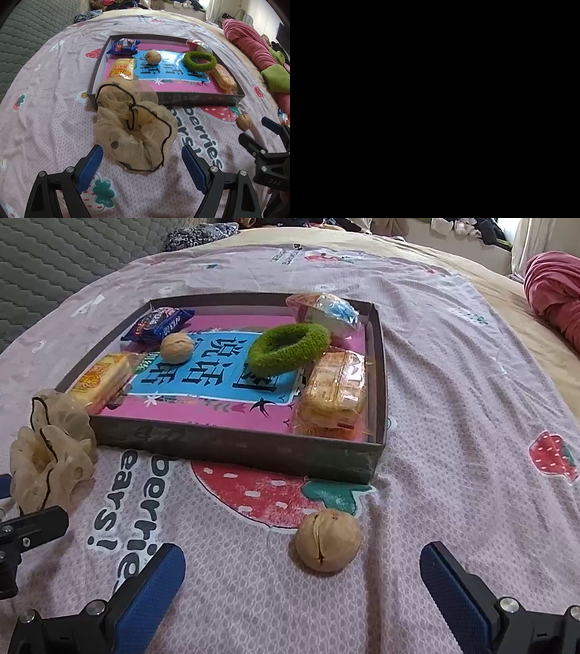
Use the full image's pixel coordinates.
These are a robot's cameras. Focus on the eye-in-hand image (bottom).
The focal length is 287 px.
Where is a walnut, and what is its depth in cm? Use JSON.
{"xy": [328, 540], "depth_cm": 12.8}
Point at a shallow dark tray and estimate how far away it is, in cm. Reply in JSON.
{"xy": [233, 447], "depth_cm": 17.1}
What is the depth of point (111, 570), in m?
0.128
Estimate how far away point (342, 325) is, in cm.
23.5
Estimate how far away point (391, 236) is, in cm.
178.2
